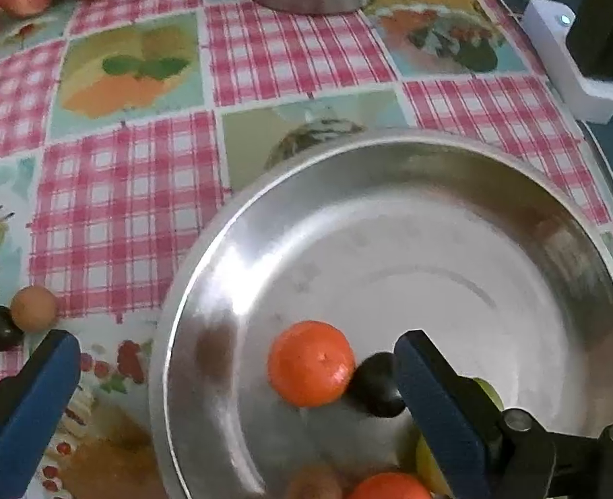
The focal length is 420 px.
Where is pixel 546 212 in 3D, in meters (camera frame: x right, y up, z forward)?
(0.129, 0.017, 0.192)

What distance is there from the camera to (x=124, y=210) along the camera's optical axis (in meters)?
0.215

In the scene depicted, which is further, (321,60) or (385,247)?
(321,60)

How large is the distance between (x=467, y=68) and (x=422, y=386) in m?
0.244

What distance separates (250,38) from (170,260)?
0.567 feet

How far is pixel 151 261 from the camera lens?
20.5 centimetres

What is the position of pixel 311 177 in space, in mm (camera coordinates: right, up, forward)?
(3, 34, 194)

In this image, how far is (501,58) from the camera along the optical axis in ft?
0.878

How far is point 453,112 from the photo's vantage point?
0.246m

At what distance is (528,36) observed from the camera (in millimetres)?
284

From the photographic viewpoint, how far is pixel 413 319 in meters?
0.198

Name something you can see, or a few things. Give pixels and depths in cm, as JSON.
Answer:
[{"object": "steel bowl", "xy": [538, 216], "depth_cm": 19.6}]

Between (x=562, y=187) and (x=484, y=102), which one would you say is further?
(x=484, y=102)

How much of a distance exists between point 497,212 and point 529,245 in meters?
0.025

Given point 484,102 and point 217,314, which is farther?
point 484,102

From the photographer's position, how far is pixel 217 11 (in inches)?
11.28

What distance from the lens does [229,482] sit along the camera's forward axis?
0.512ft
